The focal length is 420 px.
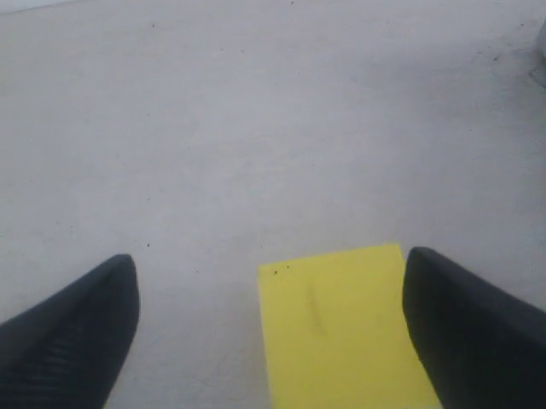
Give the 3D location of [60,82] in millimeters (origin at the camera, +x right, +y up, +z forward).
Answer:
(-172, 84, 346)

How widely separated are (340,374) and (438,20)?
0.909 feet

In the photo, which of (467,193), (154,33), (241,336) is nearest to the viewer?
(241,336)

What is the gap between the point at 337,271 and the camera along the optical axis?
0.173 meters

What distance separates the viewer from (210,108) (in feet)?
1.012

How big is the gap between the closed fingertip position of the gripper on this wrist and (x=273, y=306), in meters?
0.050

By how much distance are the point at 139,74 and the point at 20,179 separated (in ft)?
0.386

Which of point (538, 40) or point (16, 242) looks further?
point (538, 40)

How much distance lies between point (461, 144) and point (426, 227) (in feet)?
0.207

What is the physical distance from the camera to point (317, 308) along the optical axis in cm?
16.4

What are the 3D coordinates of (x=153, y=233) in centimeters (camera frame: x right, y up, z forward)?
(-7.3, -3.0, 26.1)

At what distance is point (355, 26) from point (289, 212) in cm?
16.9

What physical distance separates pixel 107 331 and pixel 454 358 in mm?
79

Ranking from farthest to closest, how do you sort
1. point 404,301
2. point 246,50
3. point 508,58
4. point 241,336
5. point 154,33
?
point 154,33, point 246,50, point 508,58, point 241,336, point 404,301

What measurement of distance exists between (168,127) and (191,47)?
83 millimetres

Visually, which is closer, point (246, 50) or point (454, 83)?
point (454, 83)

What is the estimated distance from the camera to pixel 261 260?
9.52 inches

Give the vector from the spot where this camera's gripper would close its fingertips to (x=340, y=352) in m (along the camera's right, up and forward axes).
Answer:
(0.024, -0.029, 0.035)

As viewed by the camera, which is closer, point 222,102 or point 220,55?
point 222,102

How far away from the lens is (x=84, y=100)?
1.087 ft

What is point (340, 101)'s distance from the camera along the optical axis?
0.966 feet

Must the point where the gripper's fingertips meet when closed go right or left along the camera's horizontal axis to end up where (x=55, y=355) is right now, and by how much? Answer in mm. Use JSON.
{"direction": "left", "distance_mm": 40}

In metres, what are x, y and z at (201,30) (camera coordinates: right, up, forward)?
(-0.059, 0.131, 0.355)

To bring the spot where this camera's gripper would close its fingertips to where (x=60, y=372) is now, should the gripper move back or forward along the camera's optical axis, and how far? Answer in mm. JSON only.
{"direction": "back", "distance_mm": 41}

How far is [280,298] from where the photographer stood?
168mm

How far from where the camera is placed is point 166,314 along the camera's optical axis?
23.3 centimetres

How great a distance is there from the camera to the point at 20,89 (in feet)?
1.144
